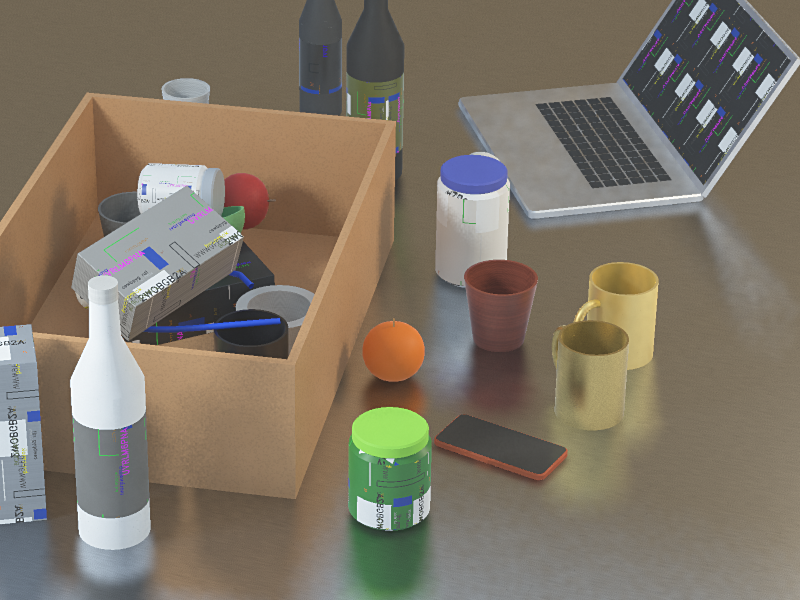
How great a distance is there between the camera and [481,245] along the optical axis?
3.166m

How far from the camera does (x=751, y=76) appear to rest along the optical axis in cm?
341.3

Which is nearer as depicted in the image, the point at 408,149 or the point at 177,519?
the point at 177,519

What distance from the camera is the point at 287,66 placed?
148.14 inches

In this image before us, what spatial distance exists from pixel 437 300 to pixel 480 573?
0.571m

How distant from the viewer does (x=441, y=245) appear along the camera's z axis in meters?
3.190

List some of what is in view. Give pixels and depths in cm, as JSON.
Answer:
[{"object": "cup", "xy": [499, 303], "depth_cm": 302.3}, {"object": "box", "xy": [161, 259], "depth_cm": 287.1}]

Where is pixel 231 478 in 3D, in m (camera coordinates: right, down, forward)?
(-0.183, 0.194, 2.795)

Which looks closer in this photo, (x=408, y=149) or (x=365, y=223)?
(x=365, y=223)

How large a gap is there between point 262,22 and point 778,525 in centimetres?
145.0

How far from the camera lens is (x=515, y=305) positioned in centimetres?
302.9

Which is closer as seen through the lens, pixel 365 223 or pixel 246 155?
pixel 365 223

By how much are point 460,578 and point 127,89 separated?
1258 mm

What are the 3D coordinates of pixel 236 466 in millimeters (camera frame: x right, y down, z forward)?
(-177, 180, 2786)

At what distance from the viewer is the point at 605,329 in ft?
9.648

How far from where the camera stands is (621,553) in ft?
8.908

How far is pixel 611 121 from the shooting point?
359.0 centimetres

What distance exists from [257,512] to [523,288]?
500 mm
